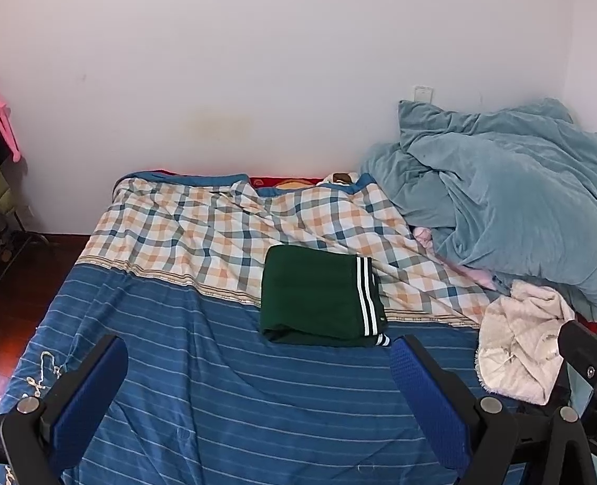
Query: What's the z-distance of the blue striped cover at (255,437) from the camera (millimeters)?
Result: 583 millimeters.
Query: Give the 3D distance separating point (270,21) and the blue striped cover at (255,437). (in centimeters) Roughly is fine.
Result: My estimate is 120 centimeters.
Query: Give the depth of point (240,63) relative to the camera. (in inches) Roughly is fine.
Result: Its depth is about 40 inches.
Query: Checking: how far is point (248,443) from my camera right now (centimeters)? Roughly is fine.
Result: Estimated at 57 centimeters.
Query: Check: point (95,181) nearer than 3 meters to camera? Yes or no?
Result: Yes.
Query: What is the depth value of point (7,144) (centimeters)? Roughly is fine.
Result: Roughly 108 centimeters.
